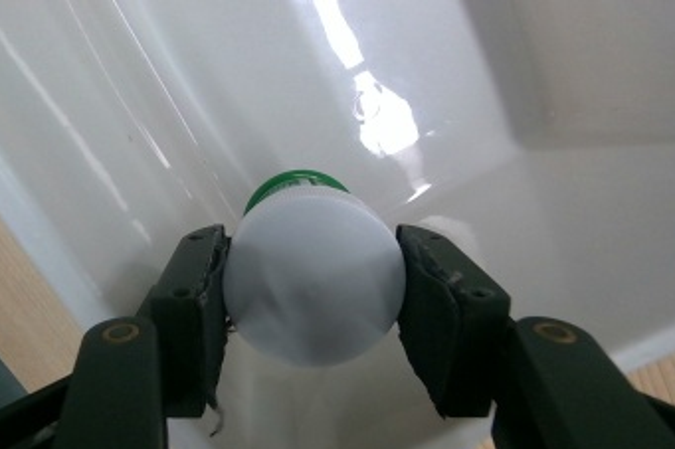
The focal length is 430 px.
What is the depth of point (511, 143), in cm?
19.6
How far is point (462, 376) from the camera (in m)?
0.074
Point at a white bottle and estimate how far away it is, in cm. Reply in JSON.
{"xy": [313, 287], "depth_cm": 9.0}
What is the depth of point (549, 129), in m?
0.191
